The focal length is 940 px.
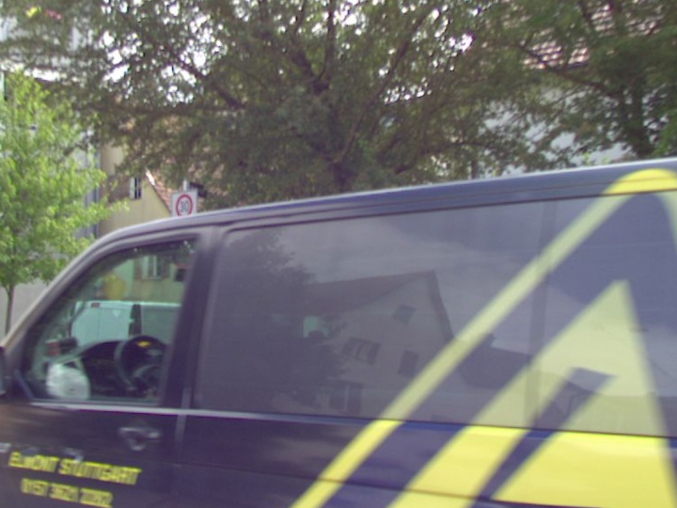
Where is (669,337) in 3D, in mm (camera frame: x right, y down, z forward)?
(735, 185, 2190)

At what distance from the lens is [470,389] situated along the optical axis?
243 cm

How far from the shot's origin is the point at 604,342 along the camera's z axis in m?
2.26

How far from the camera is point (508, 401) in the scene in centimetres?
234

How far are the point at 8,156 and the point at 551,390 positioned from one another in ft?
81.5

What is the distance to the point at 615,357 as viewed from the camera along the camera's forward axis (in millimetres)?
2230

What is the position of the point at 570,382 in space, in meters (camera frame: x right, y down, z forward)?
(0.54, 0.30, 2.27)

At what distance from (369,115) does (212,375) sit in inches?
245

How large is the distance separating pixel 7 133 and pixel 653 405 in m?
24.1

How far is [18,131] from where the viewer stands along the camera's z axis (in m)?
24.2

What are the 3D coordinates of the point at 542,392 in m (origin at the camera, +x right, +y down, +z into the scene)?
(0.48, 0.33, 2.30)

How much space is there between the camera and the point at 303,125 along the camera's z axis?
976 centimetres

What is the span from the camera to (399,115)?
982 cm

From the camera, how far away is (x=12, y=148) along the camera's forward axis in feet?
78.1

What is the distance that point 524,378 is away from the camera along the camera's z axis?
2339mm
